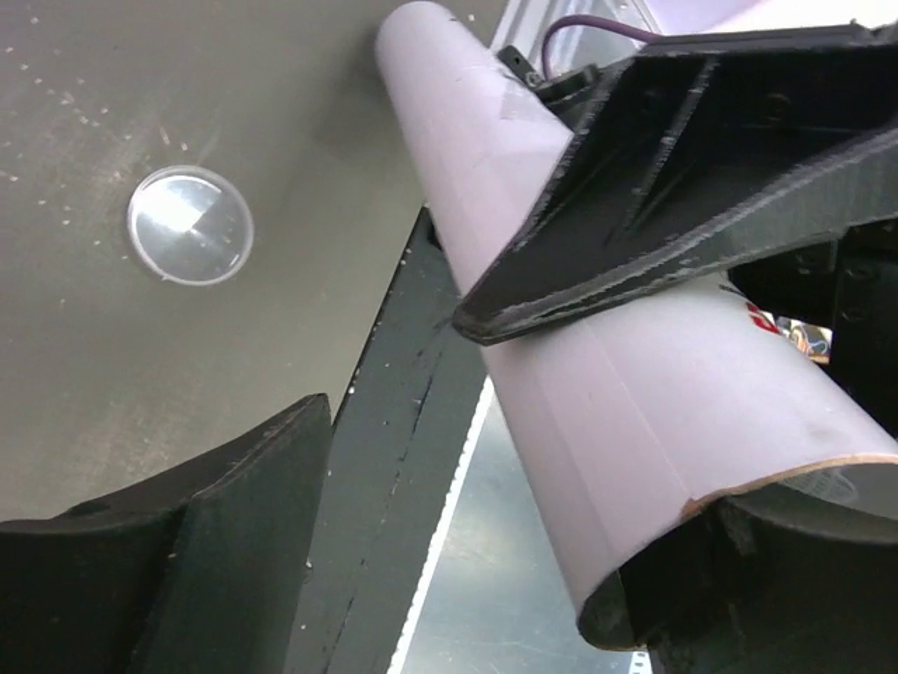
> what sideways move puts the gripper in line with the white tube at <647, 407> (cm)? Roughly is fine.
right by 3
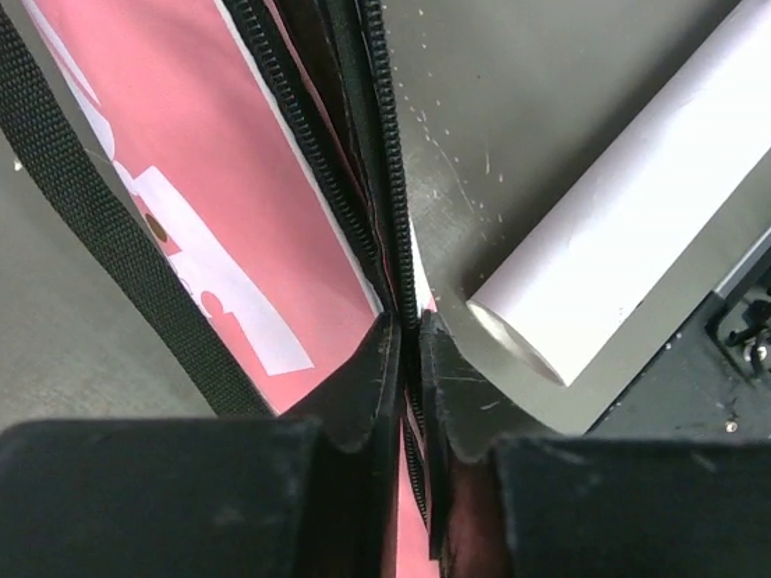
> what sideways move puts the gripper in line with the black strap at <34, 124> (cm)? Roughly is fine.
left by 15
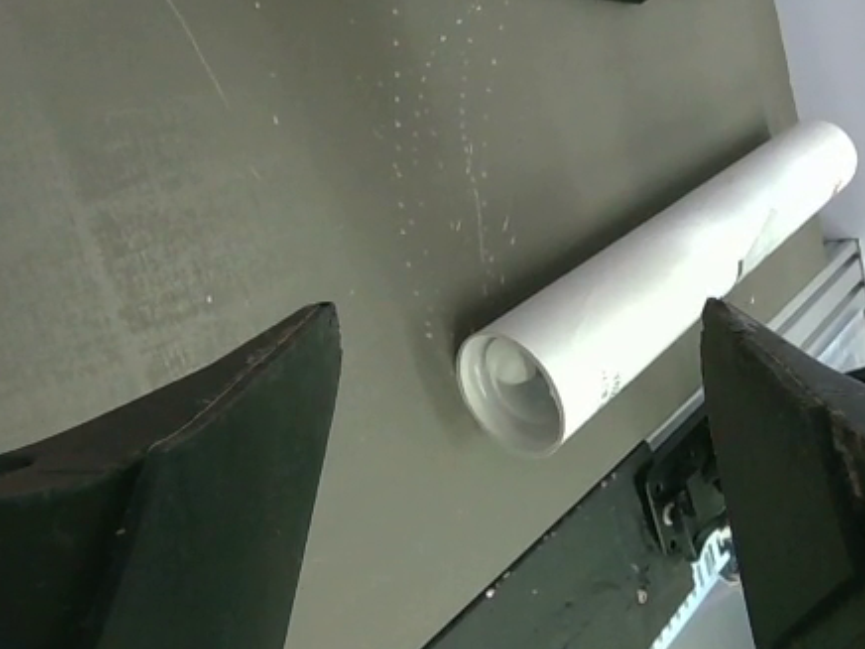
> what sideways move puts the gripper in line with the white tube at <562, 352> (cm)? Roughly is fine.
right by 2
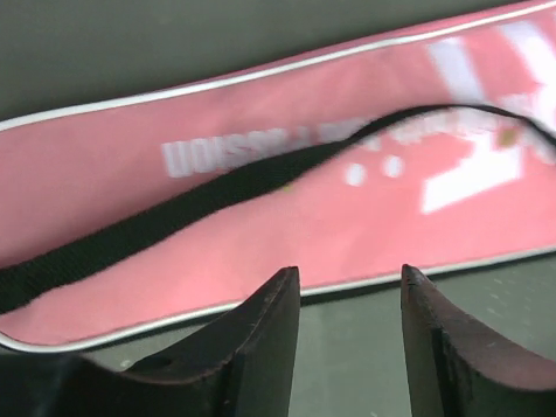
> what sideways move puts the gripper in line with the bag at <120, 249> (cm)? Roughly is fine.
left by 10
